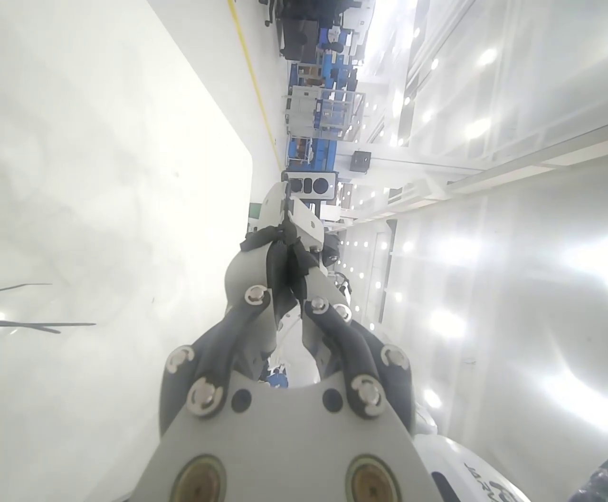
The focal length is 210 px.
If I'm looking through this camera, how far away is the surface at column 135, row 92? [metres]
=> 0.26 meters
depth from camera for the surface at column 399, row 249
[metres]
=> 5.55 meters
depth of the surface at column 529, row 110
[metres]
=> 3.46 meters
How do the surface at column 483, row 452 and the surface at column 126, row 275 compare, which is closer to the camera?
=> The surface at column 126, row 275
Which sits further from the lens, the surface at column 385, row 86 or the surface at column 507, row 335?
=> The surface at column 385, row 86
The surface at column 385, row 86 and the surface at column 529, row 110: distance? [metres]
=> 2.78 meters
